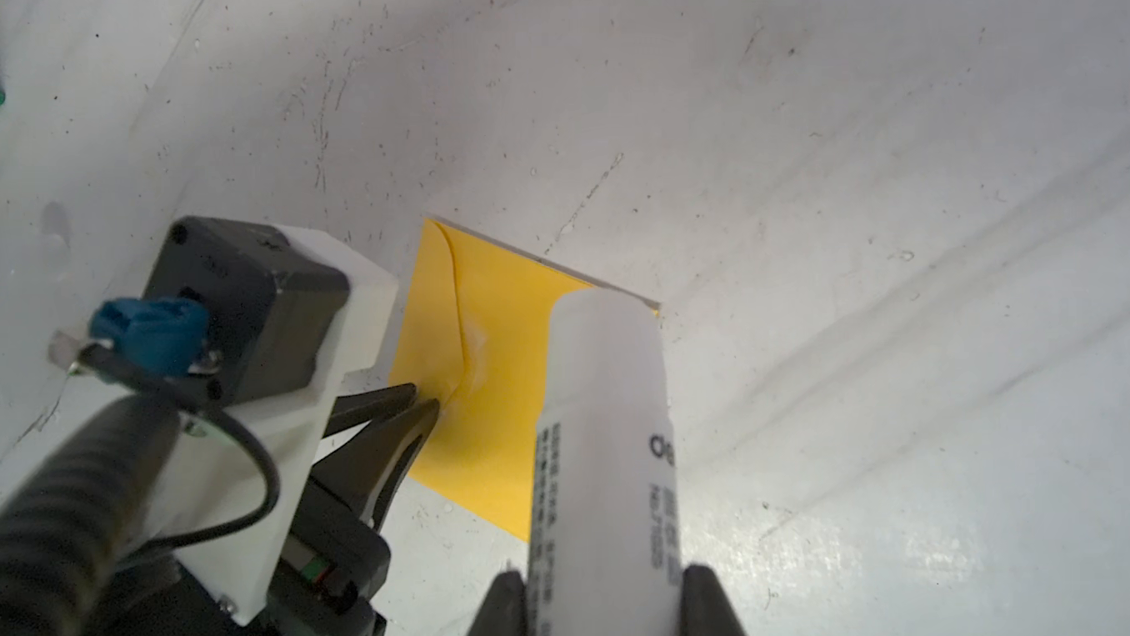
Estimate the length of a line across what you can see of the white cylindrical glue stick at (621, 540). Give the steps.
Real size: about 2.2 cm
Edge pixels: (530, 540), (677, 540)
Size in pixels = 677 - 530 = 147 px
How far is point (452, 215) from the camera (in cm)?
24.6
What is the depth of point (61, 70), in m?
0.320
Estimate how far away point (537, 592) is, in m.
0.079
